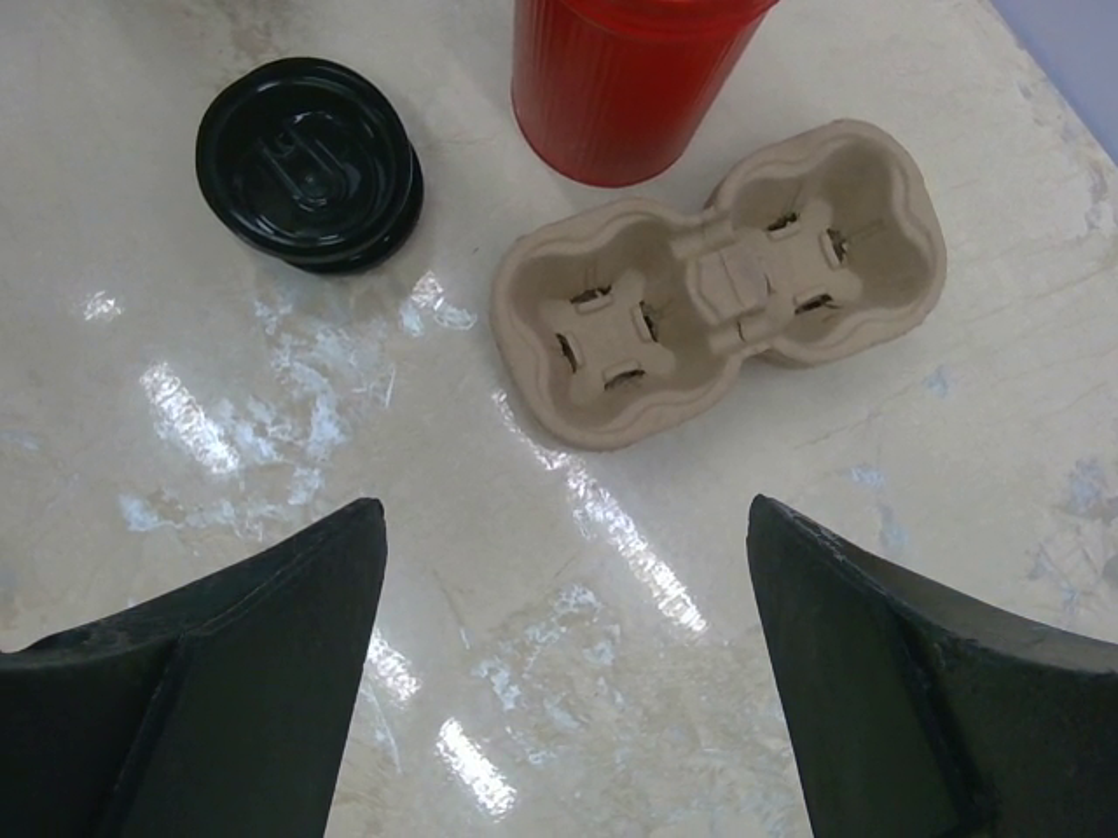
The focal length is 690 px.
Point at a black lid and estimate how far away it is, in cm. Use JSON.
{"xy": [304, 156], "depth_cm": 32.0}
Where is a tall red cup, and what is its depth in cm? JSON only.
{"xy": [619, 79], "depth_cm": 27.5}
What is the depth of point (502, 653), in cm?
36.1
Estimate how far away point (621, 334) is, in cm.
35.1
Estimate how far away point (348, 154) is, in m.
0.323
